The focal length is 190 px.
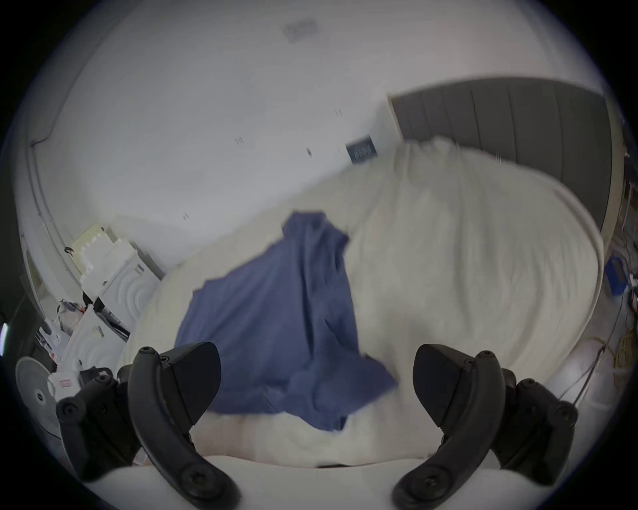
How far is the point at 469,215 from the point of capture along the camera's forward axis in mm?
325

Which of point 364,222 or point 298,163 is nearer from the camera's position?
point 364,222

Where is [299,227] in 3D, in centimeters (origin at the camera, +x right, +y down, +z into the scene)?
(-6.4, -9.1, 60.3)

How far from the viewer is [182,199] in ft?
3.51

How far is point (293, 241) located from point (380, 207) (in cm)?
27.6

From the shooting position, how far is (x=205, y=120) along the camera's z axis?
2.717 feet

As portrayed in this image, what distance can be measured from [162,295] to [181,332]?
60.6cm

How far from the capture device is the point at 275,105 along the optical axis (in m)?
0.86

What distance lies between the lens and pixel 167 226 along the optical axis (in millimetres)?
1153

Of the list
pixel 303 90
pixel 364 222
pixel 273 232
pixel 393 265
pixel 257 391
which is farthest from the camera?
pixel 303 90

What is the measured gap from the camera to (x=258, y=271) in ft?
1.80

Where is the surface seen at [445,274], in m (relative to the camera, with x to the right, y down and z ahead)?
(0.216, 0.033, 0.276)

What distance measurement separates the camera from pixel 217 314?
472 millimetres

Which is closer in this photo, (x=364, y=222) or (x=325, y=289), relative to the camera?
(x=325, y=289)

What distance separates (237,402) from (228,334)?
18.2 centimetres

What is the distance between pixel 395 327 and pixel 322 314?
0.400 feet

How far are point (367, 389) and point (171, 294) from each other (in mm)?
1032

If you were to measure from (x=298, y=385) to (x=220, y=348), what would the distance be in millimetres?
239

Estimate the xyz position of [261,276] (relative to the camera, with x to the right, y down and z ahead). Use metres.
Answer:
(-0.163, 0.061, 0.518)

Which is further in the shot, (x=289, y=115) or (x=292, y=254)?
(x=289, y=115)

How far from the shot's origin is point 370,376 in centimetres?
20.8

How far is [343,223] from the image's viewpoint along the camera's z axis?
535 millimetres

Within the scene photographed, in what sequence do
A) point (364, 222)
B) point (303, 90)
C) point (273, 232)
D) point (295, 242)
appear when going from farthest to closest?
point (303, 90), point (273, 232), point (295, 242), point (364, 222)
